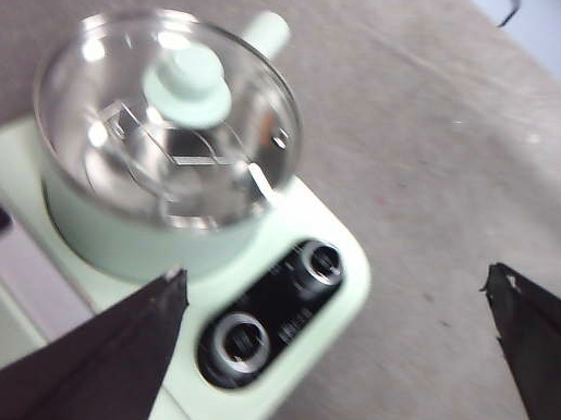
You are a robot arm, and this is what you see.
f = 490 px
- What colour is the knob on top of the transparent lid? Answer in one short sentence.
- The knob is pale mint green.
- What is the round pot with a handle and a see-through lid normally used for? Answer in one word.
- Cooking
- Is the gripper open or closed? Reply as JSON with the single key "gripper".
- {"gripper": "open"}
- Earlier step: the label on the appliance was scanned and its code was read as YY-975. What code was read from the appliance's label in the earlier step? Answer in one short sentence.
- The code read from the label was YY-975.
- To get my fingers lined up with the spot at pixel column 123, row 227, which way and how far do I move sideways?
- Probably 116 millimetres left.
